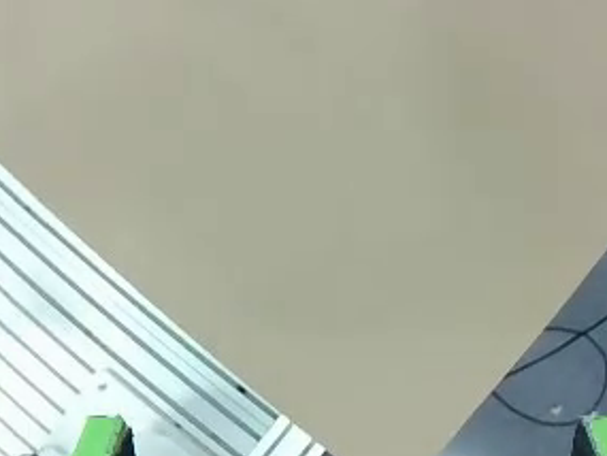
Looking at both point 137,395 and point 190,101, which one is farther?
point 137,395

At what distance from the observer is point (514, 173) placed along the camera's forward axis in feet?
2.146

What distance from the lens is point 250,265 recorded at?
665 millimetres

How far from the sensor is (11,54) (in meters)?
0.679

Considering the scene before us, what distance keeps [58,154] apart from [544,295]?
0.451 meters

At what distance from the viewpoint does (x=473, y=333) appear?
655mm

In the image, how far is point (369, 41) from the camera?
2.169 ft

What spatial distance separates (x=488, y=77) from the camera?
655 millimetres

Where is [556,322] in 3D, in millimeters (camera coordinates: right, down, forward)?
(524, 199, 1534)

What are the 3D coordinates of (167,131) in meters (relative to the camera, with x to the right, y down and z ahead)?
(-0.121, -0.085, 0.670)

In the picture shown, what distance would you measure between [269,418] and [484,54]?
43.1cm

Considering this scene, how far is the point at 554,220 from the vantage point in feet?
2.140

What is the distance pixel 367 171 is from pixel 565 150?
0.177 metres

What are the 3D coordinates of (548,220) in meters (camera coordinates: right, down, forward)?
(0.214, -0.006, 0.653)

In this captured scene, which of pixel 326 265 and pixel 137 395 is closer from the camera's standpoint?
pixel 326 265

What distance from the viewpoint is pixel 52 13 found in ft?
2.221

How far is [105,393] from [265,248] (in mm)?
278

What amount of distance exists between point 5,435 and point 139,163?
0.381 metres

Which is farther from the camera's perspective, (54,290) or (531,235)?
(54,290)

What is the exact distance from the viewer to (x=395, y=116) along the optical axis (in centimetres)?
65.9

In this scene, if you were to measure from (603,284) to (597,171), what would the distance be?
3.151 ft
